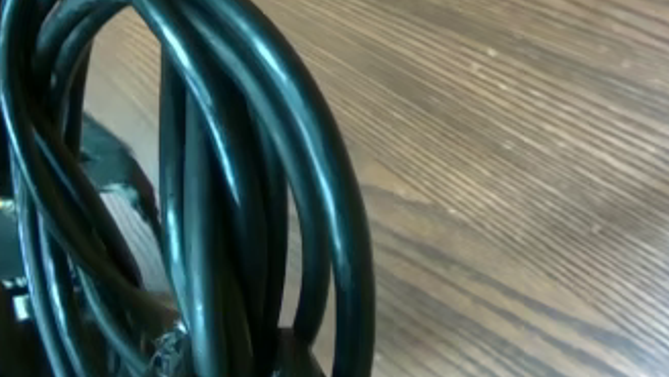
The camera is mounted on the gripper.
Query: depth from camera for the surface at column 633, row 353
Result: 27.0 cm
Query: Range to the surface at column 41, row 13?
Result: 11.1 cm
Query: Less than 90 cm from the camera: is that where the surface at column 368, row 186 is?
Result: yep
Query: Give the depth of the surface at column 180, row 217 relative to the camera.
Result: 9.1 cm
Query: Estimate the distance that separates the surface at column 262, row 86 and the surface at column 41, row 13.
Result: 5.2 cm
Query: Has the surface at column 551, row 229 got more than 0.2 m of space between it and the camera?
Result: yep
